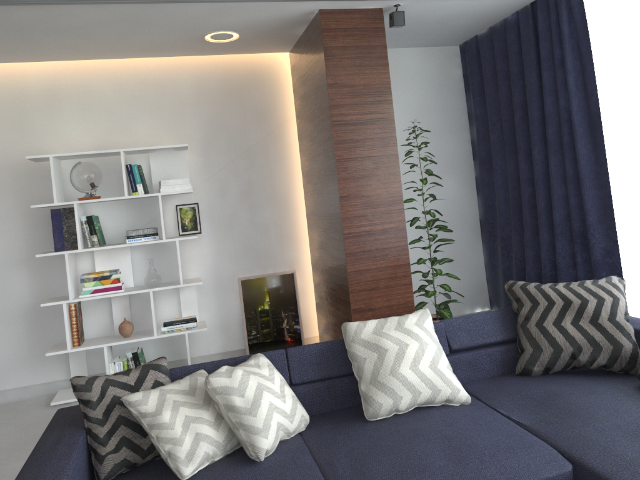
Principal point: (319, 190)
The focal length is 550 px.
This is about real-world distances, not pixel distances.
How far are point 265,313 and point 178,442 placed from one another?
2.60m

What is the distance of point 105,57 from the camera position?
427 centimetres

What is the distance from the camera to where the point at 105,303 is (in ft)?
14.4

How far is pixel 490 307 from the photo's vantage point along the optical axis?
16.7 feet

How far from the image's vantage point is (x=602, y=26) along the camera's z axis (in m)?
3.53

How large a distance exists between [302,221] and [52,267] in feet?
6.65

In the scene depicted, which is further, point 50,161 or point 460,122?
point 460,122

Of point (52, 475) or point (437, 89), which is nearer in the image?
point (52, 475)

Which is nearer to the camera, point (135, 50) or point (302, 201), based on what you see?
point (135, 50)

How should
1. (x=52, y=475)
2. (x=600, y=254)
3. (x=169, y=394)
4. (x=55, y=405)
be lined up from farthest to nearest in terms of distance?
(x=55, y=405), (x=600, y=254), (x=169, y=394), (x=52, y=475)

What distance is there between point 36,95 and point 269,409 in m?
3.32

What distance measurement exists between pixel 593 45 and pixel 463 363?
2.27 metres

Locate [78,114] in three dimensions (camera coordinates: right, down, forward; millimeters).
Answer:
(-1917, -603, 4381)

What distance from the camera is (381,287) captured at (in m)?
3.73

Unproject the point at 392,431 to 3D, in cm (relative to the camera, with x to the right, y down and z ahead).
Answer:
(30, 98, 225)

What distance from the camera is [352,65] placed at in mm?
3736

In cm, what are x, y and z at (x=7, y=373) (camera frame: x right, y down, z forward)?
(-238, 139, 419)

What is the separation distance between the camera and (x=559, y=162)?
13.0ft

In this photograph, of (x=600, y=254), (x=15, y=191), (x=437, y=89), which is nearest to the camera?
(x=600, y=254)

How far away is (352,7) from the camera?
374cm

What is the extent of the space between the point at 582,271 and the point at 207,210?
2899 millimetres

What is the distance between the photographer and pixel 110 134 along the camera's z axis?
444 cm

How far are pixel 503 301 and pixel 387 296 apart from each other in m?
1.63
